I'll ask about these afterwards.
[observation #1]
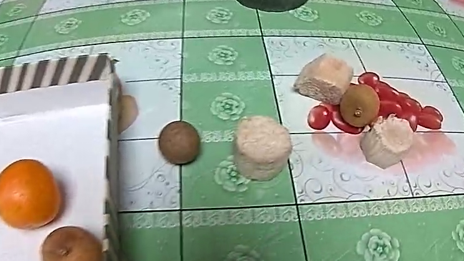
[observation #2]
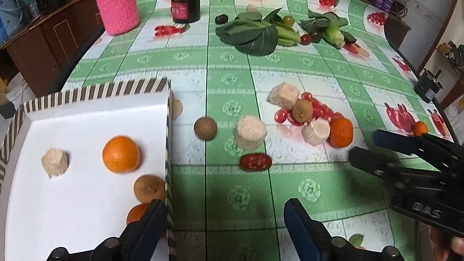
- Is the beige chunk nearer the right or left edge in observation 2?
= left
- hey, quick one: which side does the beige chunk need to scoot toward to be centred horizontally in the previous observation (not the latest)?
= left
